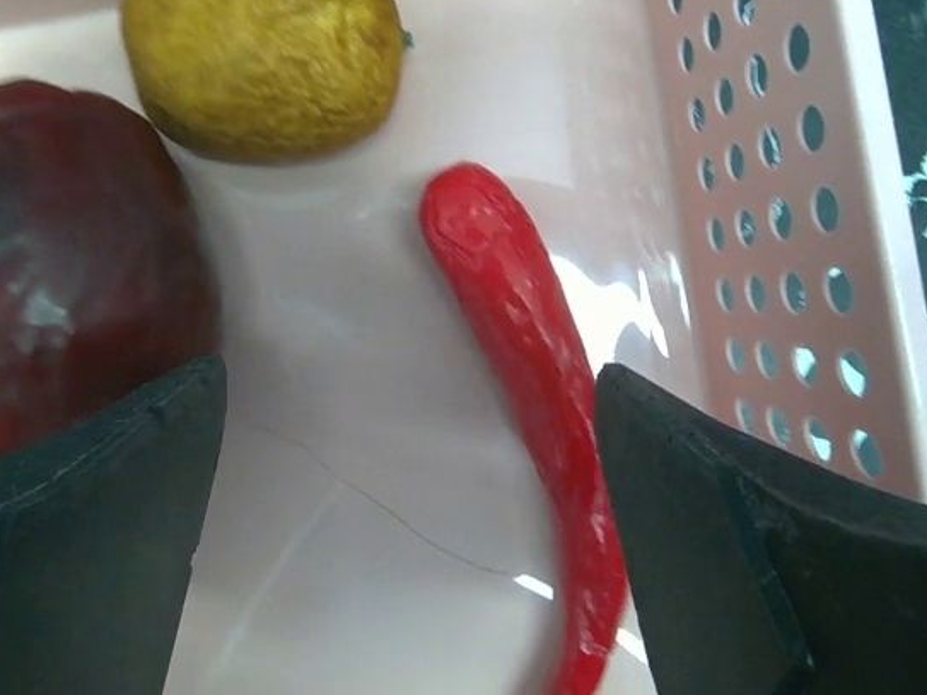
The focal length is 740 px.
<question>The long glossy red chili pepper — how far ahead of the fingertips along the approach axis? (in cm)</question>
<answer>3.6 centimeters</answer>
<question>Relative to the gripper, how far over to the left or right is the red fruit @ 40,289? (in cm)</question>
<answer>Left: 6.7 centimeters</answer>
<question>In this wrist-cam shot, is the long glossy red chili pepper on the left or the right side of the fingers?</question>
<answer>Right</answer>
